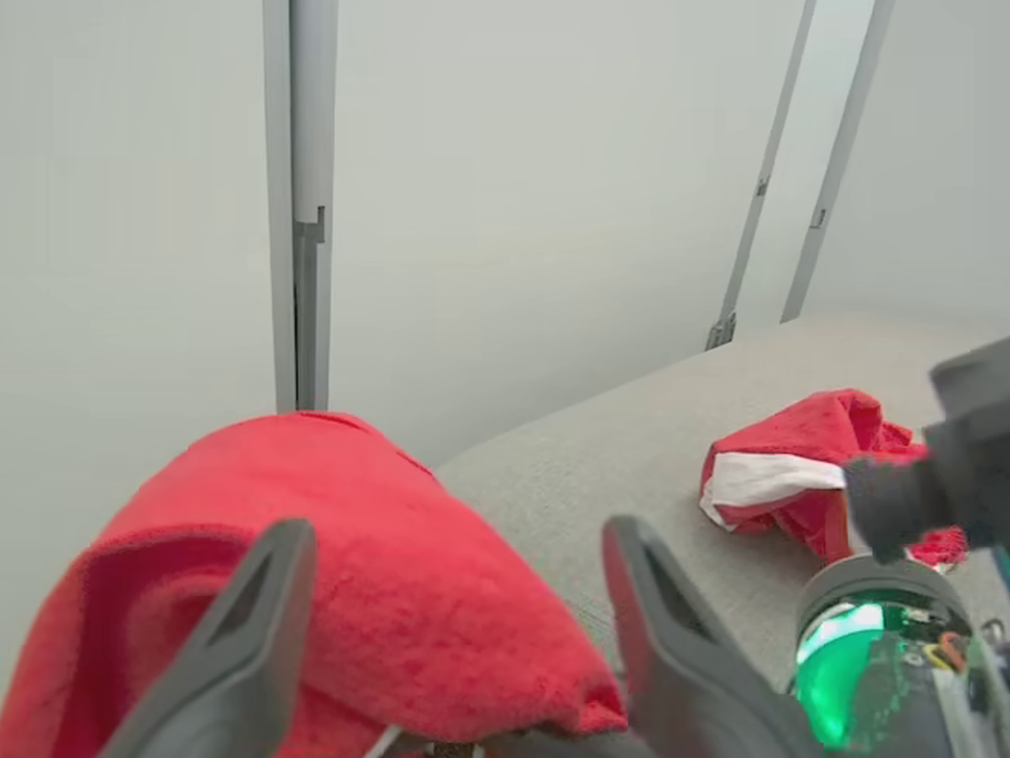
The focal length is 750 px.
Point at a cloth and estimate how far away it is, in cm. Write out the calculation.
Position in the image: (769, 482)
Endpoints: (757, 533), (859, 392)
Apparent size = sqrt((859 - 757)^2 + (533 - 392)^2) = 174 px
Physical size: about 11.3 cm
Depth = focal length * physical size / apparent size = 750 * 11.3 / 174 = 48.7 cm
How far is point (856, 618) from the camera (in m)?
0.178
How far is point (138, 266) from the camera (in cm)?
58.9
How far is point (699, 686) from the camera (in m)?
0.070
